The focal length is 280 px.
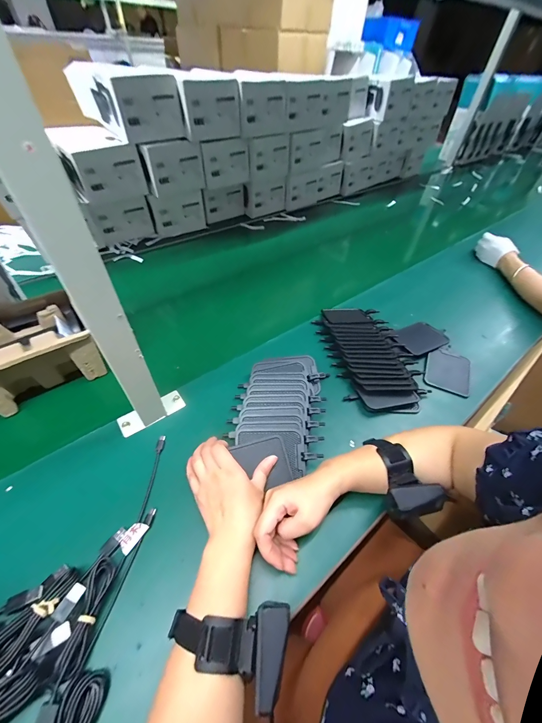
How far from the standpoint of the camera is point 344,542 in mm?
346

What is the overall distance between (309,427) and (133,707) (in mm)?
336

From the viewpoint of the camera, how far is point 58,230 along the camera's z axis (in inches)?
9.07

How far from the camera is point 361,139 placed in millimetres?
1100

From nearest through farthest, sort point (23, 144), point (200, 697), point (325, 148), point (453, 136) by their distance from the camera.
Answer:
point (23, 144) → point (200, 697) → point (325, 148) → point (453, 136)

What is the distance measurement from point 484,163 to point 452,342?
187.3cm

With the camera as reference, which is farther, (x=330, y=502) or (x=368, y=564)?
(x=368, y=564)

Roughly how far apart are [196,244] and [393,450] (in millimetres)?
860

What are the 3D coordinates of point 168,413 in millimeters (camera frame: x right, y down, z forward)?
(-166, 85, 455)

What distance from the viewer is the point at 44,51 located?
5.191 feet

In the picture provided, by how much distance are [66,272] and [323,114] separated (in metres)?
1.044

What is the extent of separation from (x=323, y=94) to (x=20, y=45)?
1910 mm

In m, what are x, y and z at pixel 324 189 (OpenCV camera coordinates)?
(0.205, -0.659, 1.079)

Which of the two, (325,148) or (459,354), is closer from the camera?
(459,354)

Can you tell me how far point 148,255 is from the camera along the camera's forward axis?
33.88 inches

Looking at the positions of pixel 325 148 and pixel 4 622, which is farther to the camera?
pixel 325 148

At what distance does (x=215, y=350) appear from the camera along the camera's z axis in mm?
1129

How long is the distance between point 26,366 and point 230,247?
0.743 meters

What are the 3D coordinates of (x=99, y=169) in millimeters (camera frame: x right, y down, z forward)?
(-411, -460, 674)

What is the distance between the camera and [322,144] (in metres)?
0.991

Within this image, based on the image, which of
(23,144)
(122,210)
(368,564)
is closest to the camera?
(23,144)

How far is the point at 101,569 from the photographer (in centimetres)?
31.0

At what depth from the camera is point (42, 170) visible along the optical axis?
20.4cm
